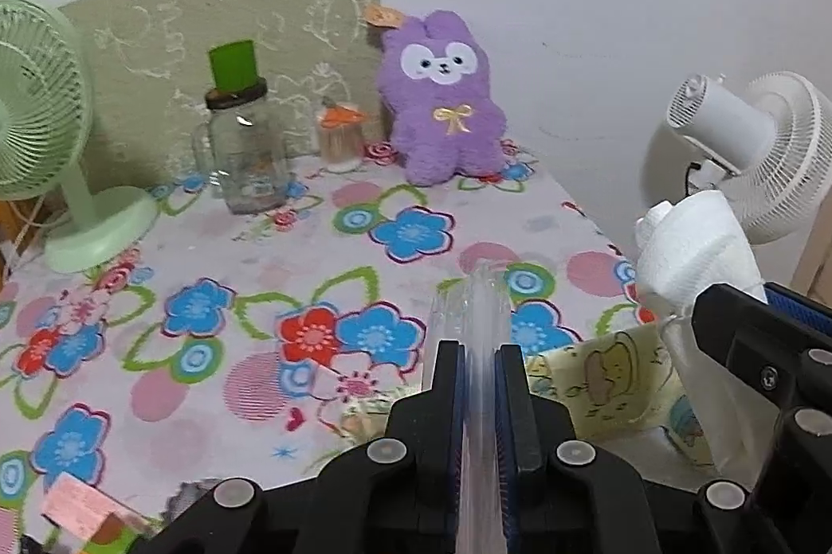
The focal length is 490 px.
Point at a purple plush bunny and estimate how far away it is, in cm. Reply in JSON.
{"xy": [441, 107], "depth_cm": 53.7}
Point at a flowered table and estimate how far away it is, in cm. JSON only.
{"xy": [277, 277], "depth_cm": 42.2}
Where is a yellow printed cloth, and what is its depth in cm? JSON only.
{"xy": [616, 380], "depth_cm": 23.5}
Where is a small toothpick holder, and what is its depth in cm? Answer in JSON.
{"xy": [340, 139], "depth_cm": 56.7}
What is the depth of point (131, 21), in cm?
46.9
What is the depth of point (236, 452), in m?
0.27
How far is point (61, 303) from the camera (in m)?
0.38
